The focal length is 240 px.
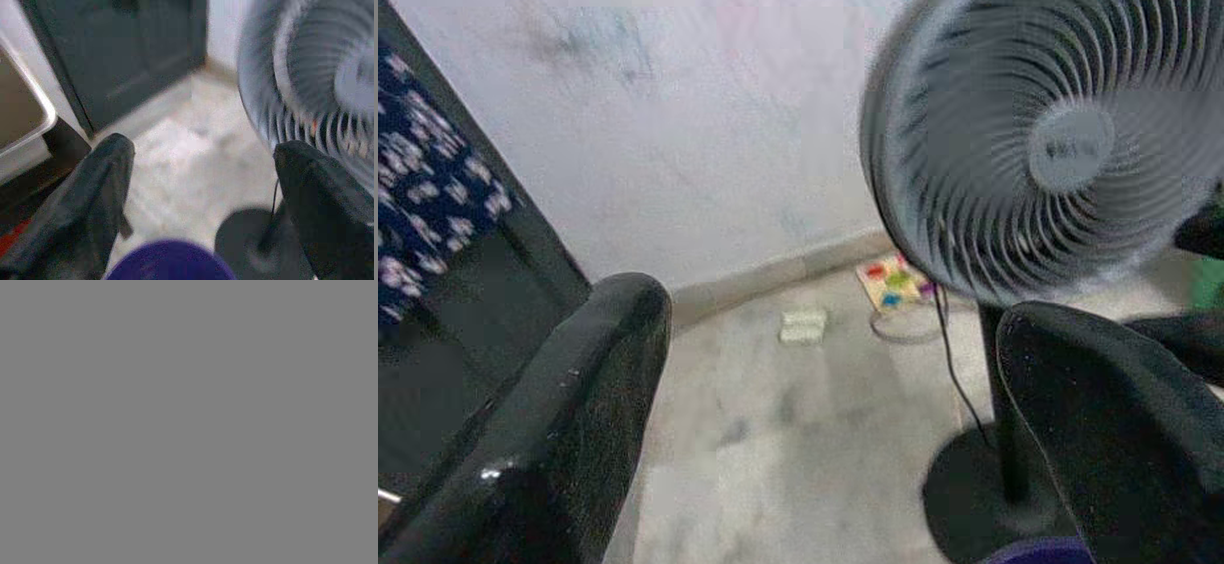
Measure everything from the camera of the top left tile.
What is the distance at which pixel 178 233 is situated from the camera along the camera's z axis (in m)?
0.785

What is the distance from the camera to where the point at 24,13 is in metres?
0.687

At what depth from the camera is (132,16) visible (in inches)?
36.16

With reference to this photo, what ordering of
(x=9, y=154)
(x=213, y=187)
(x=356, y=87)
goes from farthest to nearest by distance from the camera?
(x=213, y=187) → (x=9, y=154) → (x=356, y=87)

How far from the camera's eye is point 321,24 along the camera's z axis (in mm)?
206

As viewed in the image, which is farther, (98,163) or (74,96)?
(74,96)

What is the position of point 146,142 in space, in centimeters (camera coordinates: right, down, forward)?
(-17.5, 1.5, 103.5)

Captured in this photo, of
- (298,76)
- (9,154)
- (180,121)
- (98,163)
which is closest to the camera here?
(98,163)

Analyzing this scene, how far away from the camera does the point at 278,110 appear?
0.866 ft

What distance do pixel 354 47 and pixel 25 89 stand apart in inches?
16.12

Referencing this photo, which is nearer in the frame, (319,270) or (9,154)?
(319,270)

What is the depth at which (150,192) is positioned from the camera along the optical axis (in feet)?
2.888

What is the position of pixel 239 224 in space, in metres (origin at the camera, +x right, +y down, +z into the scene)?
(0.171, 0.278, 0.767)

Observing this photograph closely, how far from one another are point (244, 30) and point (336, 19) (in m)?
0.078

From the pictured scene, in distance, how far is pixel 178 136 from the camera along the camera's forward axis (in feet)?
3.442

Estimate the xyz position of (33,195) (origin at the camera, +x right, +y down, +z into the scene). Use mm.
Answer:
(-279, 104, 431)

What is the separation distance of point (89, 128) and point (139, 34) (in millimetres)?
452

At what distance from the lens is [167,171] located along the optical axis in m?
0.934

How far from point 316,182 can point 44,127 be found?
1.372 feet

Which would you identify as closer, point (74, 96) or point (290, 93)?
point (290, 93)

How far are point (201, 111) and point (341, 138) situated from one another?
0.936 m

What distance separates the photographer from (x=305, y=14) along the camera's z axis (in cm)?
21.0

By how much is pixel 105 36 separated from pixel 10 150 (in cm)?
65.9
